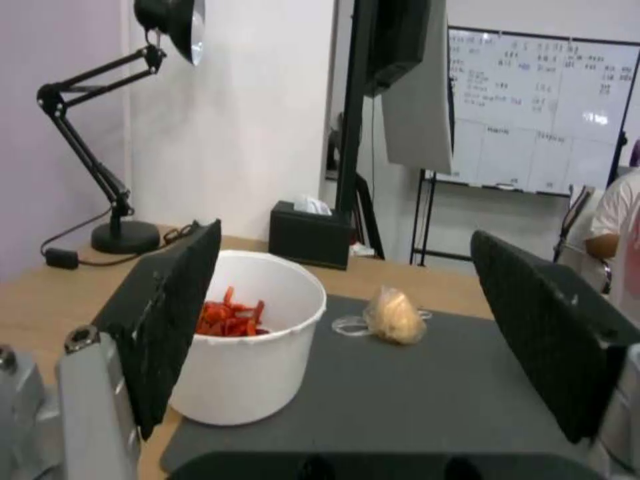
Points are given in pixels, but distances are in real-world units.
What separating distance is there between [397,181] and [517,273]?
3.082 metres

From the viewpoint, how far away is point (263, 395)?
0.354m

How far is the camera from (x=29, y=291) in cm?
54.0

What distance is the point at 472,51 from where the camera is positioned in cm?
269.3

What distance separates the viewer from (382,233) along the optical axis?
3175mm

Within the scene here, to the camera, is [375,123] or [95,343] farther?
[375,123]

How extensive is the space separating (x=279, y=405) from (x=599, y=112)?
352.7 cm

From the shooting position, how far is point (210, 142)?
0.880 meters

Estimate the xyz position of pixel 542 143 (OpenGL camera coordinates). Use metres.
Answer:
(1.956, 0.636, -2.830)

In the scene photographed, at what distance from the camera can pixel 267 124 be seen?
86.7cm

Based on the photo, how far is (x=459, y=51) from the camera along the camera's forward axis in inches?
106.19

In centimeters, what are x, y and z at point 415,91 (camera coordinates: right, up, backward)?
(53.6, 62.8, -182.4)

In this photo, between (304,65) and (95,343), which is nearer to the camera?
(95,343)

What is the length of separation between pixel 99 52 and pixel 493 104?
2.873 metres

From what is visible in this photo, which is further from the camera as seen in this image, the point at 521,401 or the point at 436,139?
the point at 436,139

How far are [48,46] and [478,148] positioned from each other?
2.939 m

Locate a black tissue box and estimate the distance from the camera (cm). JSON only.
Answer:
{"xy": [309, 233], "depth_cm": 78.5}

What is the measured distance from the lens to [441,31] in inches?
62.53
